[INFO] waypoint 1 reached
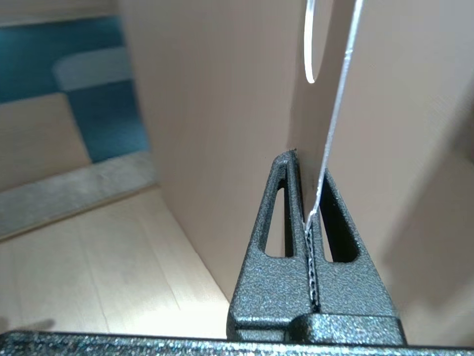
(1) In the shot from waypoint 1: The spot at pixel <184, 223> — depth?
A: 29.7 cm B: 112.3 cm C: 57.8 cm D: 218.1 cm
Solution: B
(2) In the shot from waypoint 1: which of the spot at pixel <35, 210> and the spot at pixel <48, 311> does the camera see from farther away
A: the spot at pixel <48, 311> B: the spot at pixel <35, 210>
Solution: B
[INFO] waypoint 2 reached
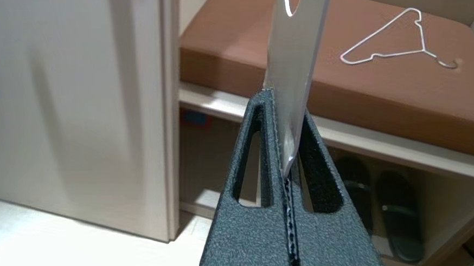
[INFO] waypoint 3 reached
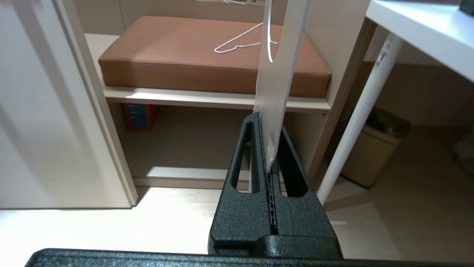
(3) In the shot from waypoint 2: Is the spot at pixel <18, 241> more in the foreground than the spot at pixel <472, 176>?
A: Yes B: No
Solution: B
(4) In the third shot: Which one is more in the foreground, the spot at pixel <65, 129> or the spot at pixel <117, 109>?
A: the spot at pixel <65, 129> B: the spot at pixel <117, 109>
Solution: A
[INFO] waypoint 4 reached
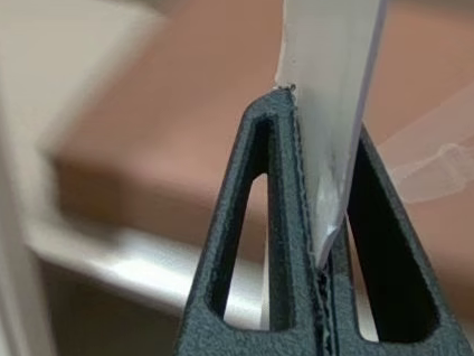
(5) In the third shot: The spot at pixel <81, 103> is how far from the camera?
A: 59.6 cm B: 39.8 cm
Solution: A
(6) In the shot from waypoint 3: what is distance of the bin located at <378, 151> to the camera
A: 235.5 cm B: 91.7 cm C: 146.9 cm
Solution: B
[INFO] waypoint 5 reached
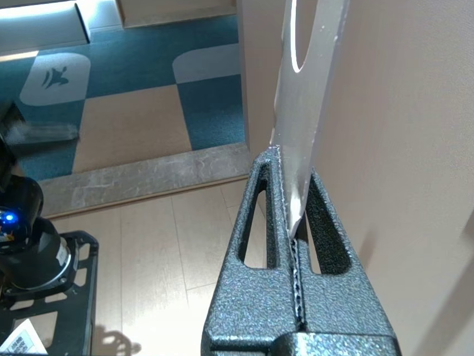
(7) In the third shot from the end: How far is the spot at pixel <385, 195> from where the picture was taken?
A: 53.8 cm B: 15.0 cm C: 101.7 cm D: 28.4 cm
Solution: C
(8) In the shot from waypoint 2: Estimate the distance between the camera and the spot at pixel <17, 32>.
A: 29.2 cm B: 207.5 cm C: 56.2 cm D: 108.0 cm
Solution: C
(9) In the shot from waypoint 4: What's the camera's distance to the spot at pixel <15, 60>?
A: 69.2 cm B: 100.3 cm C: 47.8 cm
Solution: B
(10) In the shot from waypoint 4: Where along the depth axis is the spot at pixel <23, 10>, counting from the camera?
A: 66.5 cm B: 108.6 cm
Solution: B
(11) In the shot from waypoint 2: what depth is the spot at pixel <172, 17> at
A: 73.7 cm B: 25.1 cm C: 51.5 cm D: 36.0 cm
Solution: C
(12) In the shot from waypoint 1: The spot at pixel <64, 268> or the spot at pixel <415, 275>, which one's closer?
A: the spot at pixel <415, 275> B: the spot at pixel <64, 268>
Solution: A
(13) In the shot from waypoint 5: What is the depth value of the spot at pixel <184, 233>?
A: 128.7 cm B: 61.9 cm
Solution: A
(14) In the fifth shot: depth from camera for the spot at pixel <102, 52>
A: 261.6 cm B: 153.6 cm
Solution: A
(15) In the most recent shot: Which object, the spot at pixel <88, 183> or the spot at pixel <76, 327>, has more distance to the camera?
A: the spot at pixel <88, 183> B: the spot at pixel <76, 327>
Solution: A
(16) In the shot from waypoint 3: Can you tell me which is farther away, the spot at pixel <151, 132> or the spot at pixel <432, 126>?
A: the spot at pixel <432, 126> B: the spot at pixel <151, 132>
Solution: A
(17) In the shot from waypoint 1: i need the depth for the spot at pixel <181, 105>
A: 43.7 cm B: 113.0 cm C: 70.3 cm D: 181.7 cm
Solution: C
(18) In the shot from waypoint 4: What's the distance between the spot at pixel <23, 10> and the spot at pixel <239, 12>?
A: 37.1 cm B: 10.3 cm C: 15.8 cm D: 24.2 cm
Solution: A
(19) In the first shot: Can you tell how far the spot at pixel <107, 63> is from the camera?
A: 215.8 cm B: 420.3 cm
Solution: A
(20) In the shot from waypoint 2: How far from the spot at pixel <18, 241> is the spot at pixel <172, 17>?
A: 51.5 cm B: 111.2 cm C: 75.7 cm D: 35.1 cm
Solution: C
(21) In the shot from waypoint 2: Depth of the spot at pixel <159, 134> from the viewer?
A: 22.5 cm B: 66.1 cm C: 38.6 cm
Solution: B
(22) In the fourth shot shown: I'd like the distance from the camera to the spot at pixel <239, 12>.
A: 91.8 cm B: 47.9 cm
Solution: A
